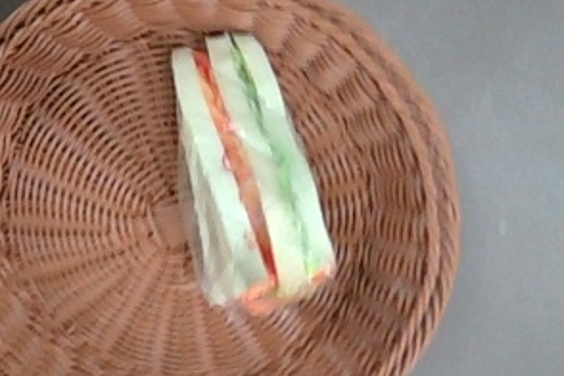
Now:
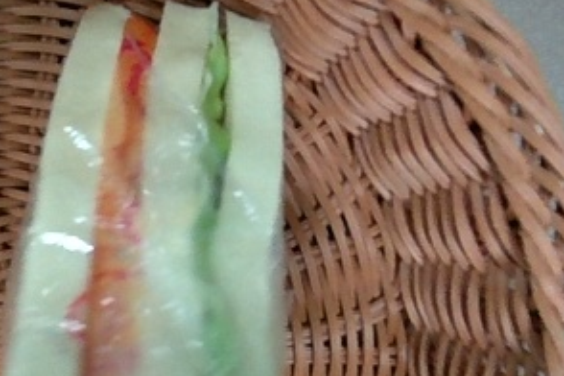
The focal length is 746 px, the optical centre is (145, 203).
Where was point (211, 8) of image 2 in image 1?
[225, 35]
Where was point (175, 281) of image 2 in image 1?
[254, 140]
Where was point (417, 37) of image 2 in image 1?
[313, 22]
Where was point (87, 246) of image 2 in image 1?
[217, 139]
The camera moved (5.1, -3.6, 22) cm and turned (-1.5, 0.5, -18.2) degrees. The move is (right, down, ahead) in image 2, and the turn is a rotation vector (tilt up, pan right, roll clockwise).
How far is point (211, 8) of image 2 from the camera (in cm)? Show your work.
Match in image 1: (225, 35)
Lens distortion: small
Without the rotation = (225, 35) rotated by (1.5, -0.5, 18.2) degrees = (271, 48)
Parallax in x = 271 - 211 = 60 px
Pixels from centre = 271 - 145 = 126 px
Depth = (focal length × move right - pixels from centre × move ahead) / parallax = (746 × 5.1 - 126 × 22) / 60 = (3804.6 - 2772) / 60 = 1032.6 / 60 = 17.2 cm
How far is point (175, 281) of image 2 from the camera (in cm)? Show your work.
Match in image 1: (254, 140)
Lens distortion: small
Without the rotation = (254, 140) rotated by (1.5, -0.5, 18.2) degrees = (265, 157)
Parallax in y = 157 - 281 = -124 px
Pixels from centre = 157 - 203 = -46 px
Depth = (focal length × move down - pixels from centre × move ahead) / parallax = (746 × (-3.6) - (-46) × 22) / (-124) = (-2685.6 - (-1012)) / (-124) = -1673.6 / (-124) = 13.5 cm
